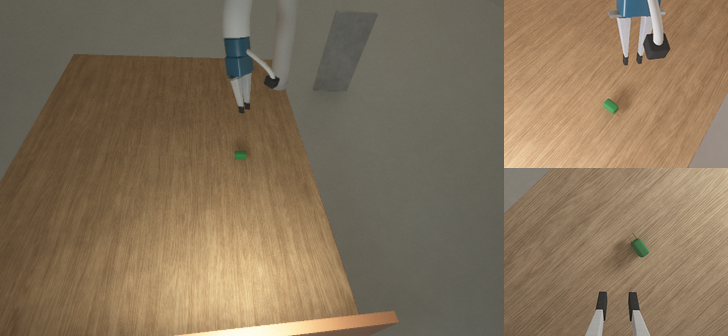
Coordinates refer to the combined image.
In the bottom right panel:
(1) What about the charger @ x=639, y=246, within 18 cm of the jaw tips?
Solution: yep
